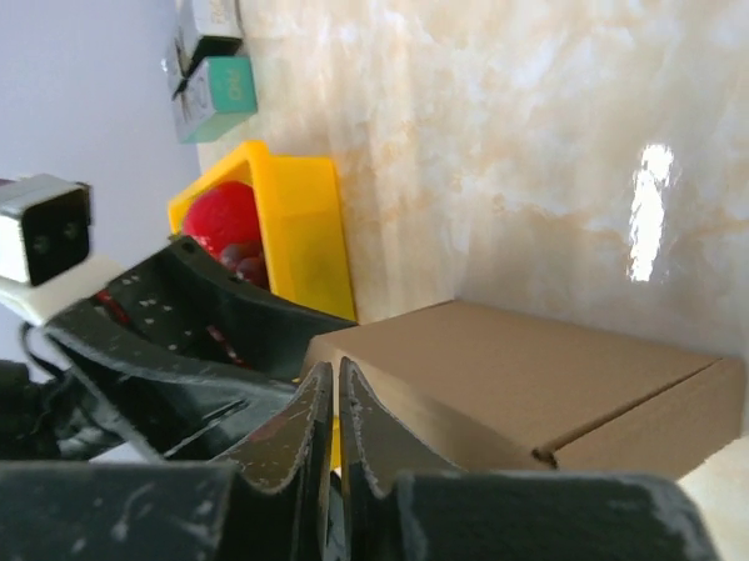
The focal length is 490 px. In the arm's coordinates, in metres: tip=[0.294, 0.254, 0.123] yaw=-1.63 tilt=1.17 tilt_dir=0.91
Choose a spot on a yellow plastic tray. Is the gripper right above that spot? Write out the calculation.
Yellow plastic tray: at (296, 199)
Where the gripper would land: (530, 326)
Offset right in the image ≈ -0.183 m
Offset up in the image ≈ 0.029 m
Image right, in the arm's axes = (cos(yaw), sin(yaw)) = (cos(-1.63), sin(-1.63)) = (-0.059, -0.998)
Image up, in the arm's axes = (-sin(yaw), cos(yaw)) = (0.998, -0.059)
Move = offset right × image right + offset up × image up = -0.183 × (-0.059, -0.998) + 0.029 × (0.998, -0.059) = (0.040, 0.181) m
Target = tip + move = (0.294, 0.254) + (0.040, 0.181) = (0.334, 0.435) m
Length of the move = √(0.040² + 0.181²) = 0.185 m
Lined up (within 0.02 m)? 0.185 ≥ 0.02, so no
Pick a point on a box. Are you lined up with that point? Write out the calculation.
Box: at (500, 387)
Where the gripper would land: (530, 326)
Offset right in the image ≈ 0.028 m, after correcting for the viewing angle (in raw pixels, the point is left of the landing spot)
Offset up in the image ≈ -0.002 m
Image right, in the arm's axes = (cos(yaw), sin(yaw)) = (cos(-1.63), sin(-1.63)) = (-0.059, -0.998)
Image up, in the arm's axes = (-sin(yaw), cos(yaw)) = (0.998, -0.059)
Move = offset right × image right + offset up × image up = 0.028 × (-0.059, -0.998) + (-0.002) × (0.998, -0.059) = (-0.004, -0.028) m
Target = tip + move = (0.294, 0.254) + (-0.004, -0.028) = (0.290, 0.226) m
Length of the move = √((-0.004)² + (-0.028)²) = 0.028 m
Lined up (within 0.02 m)? 0.028 ≥ 0.02, so no
